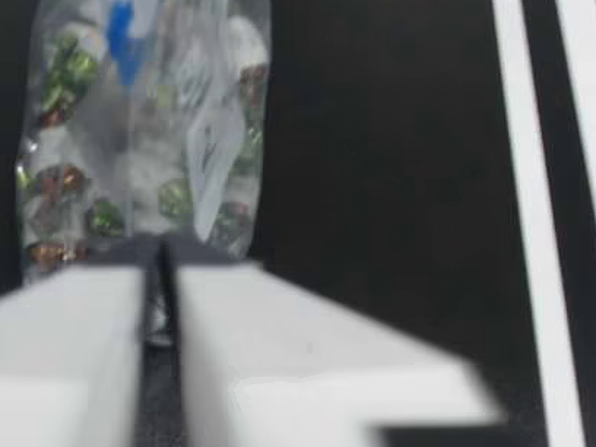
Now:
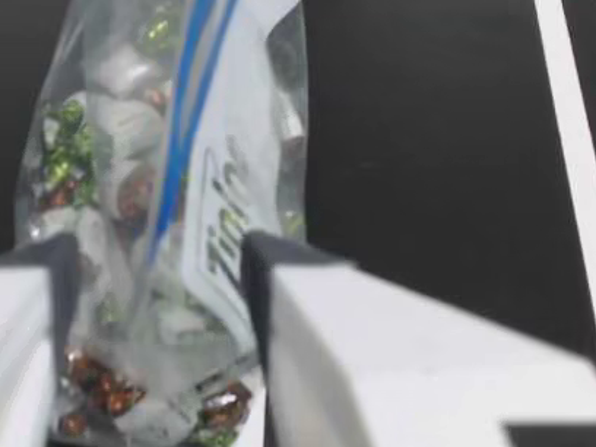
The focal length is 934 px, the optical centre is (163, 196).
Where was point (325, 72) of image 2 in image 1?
[295, 12]
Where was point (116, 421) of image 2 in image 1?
hidden
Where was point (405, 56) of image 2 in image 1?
[369, 0]
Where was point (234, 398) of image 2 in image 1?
hidden
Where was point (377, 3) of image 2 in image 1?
out of view
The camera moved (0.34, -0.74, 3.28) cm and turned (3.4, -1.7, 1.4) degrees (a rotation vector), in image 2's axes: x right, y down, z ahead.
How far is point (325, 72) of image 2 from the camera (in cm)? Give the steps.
In image 1: (295, 12)
Lens distortion: small
With the camera's turn undone = (295, 12) rotated by (-3.4, 1.7, -1.4) degrees = (318, 65)
Parallax in x = 318 - 325 = -7 px, too small to triangulate
Estimated depth ≈ 33.8 cm
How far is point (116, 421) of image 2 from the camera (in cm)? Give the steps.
In image 1: hidden, so can't triangulate
Estimated depth ≈ 23.5 cm
